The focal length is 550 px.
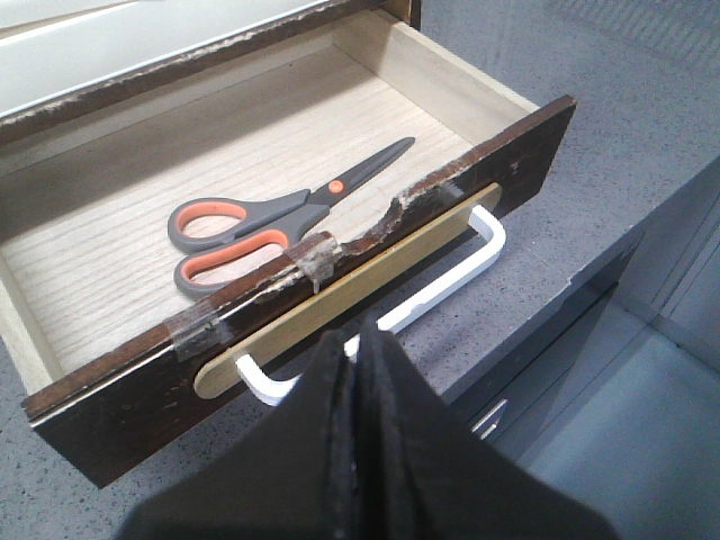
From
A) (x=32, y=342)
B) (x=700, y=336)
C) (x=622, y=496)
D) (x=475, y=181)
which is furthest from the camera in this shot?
(x=700, y=336)

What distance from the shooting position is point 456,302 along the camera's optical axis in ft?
1.495

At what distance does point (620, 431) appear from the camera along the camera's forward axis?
1.211 m

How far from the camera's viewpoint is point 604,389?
4.165ft

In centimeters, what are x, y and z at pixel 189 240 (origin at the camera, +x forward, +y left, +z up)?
(33.1, 10.2, 0.3)

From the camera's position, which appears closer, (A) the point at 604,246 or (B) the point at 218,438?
(B) the point at 218,438

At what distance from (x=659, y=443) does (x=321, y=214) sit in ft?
3.824

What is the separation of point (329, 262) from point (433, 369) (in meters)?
0.196

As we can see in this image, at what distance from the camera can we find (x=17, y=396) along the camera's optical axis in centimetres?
40.4

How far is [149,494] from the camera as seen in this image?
361mm

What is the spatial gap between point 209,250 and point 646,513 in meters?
1.148

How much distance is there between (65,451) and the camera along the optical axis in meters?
0.218

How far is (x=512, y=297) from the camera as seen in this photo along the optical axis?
458 mm

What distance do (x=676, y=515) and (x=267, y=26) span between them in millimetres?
1223

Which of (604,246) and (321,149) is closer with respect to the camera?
(321,149)

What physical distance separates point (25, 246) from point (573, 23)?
2.295ft

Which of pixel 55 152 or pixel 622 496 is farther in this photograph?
pixel 622 496

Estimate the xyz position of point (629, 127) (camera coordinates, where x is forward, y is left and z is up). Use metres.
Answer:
(0.597, -0.288, 0.126)

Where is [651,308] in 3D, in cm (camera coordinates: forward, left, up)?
(127.7, -66.9, -14.6)

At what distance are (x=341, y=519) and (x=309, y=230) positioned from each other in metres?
0.289

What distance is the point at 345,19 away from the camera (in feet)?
1.485

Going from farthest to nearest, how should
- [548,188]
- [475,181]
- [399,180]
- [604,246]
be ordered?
[548,188]
[604,246]
[399,180]
[475,181]

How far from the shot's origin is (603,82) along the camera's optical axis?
2.141ft
